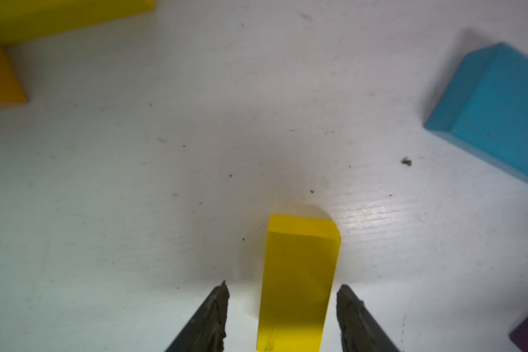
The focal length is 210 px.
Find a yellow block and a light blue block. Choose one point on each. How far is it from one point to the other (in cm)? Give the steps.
Yellow block: at (303, 241), depth ≈ 8.3 cm
Light blue block: at (510, 111), depth ≈ 7.2 cm
Difference across the image ≈ 8.3 cm
Depth difference = 8.3 - 7.2 = 1.1 cm
Distance = √(difference across the image² + depth difference²) = √(8.3² + 1.1²) = 8.4 cm
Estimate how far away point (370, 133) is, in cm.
8.6
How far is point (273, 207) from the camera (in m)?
0.096
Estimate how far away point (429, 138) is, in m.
0.086
